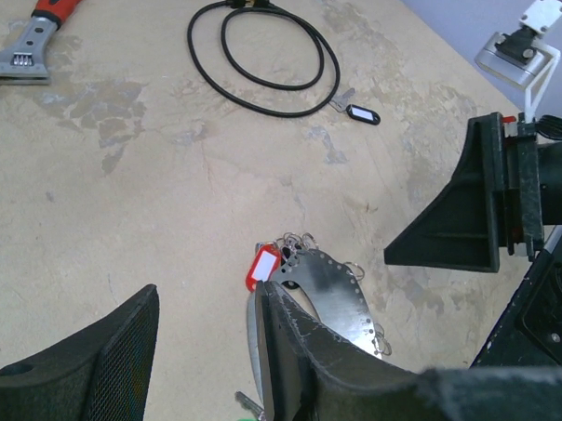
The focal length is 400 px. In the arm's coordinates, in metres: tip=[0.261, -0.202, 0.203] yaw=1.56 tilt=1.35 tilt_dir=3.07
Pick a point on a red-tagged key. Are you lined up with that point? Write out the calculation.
Red-tagged key: pixel (267, 257)
Where the gripper would land if it went straight down: (161, 366)
Offset right in the picture ≈ 0.089 m
Offset up in the picture ≈ 0.099 m
Picture right, in the arm's axes = (cos(yaw), sin(yaw)) = (cos(1.56), sin(1.56)) = (0.011, 1.000)
Picture up, in the arm's axes = (-sin(yaw), cos(yaw)) = (-1.000, 0.011)
Move = offset right * picture right + offset up * picture up = 0.089 * (0.011, 1.000) + 0.099 * (-1.000, 0.011) = (-0.098, 0.090) m
Goal = tip + move = (0.261, -0.202) + (-0.098, 0.090) = (0.163, -0.112) m
Distance to move = sqrt((-0.098)^2 + 0.090^2) = 0.133 m
Lined up (within 0.02 m)? 0.133 >= 0.02, so no
